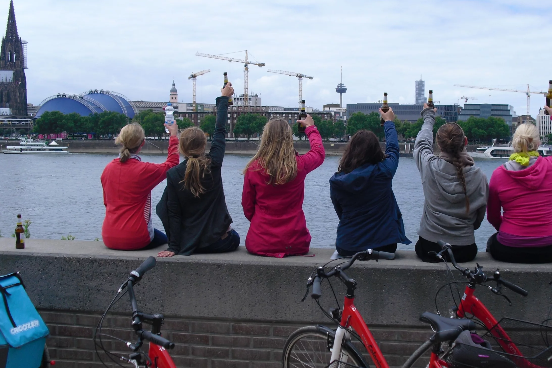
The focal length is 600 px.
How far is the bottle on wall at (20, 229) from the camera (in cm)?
433.2
